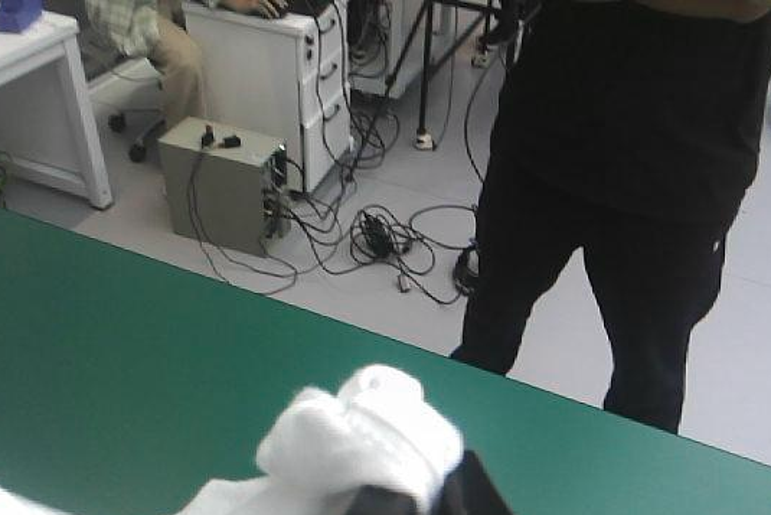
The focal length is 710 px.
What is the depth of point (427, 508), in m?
0.104
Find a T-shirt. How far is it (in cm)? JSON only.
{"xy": [633, 101], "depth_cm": 96.3}
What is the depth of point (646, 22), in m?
0.903
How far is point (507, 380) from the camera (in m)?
0.832
